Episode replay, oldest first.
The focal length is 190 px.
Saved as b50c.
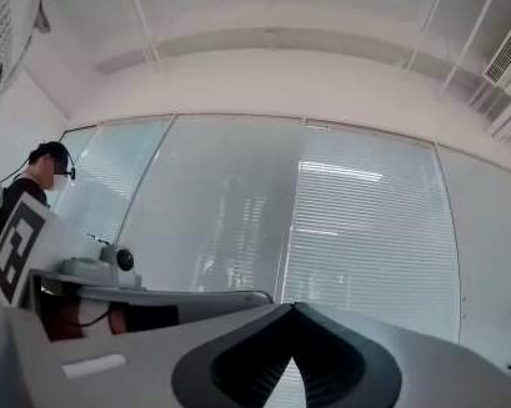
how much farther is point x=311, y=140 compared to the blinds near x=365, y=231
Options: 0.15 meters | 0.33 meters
0.33 meters
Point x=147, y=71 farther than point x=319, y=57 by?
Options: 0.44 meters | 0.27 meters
0.44 meters
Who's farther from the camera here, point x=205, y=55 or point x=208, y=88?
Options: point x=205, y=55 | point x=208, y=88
point x=205, y=55
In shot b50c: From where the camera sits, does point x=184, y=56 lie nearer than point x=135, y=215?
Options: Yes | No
No
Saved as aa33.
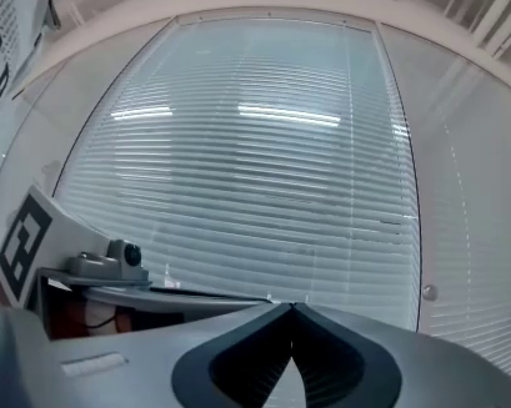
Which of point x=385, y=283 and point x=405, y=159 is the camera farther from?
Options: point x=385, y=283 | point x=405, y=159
point x=405, y=159
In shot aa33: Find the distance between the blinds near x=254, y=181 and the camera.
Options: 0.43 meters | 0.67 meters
0.43 meters
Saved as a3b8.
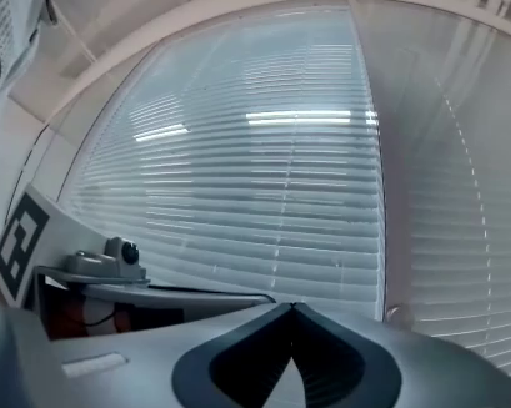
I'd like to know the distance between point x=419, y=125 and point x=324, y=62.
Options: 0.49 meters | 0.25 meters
0.25 meters
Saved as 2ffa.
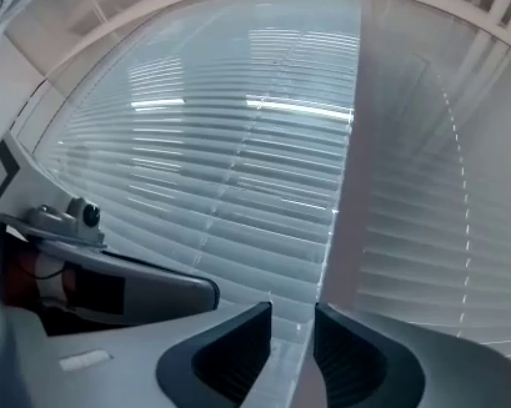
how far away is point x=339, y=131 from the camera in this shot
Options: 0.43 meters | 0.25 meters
0.25 meters
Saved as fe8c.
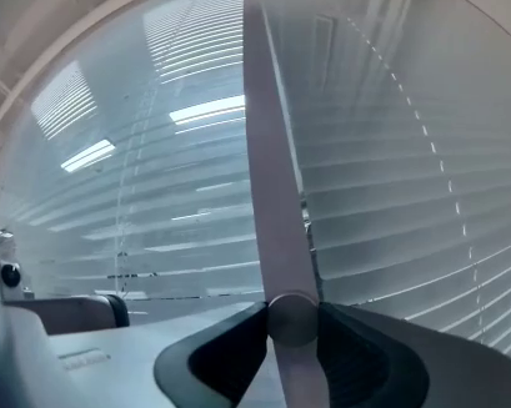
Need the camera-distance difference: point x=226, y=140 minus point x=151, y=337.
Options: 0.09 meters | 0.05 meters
0.05 meters
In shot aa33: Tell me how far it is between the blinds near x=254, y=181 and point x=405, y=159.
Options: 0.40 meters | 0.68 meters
0.40 meters
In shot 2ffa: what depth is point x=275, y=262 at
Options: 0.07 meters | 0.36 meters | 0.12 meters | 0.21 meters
0.21 meters
